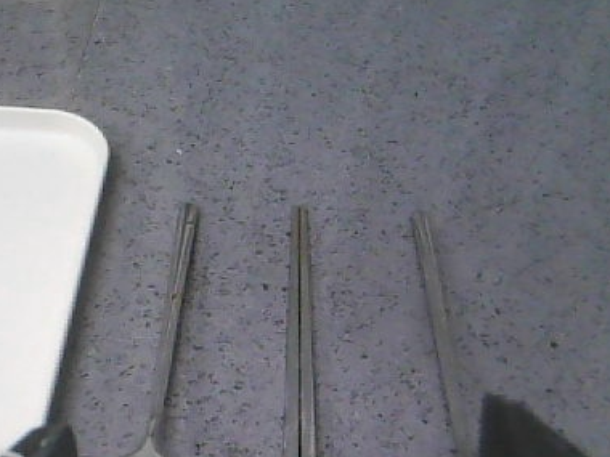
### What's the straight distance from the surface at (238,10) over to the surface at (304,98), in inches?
My estimate is 3.8in.

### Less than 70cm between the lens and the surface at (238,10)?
yes

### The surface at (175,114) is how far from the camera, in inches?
Close to 16.9in.

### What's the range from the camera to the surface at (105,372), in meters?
I'd say 0.313m.

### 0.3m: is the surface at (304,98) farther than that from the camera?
yes

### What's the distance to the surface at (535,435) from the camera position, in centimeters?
About 10.3cm from the camera.

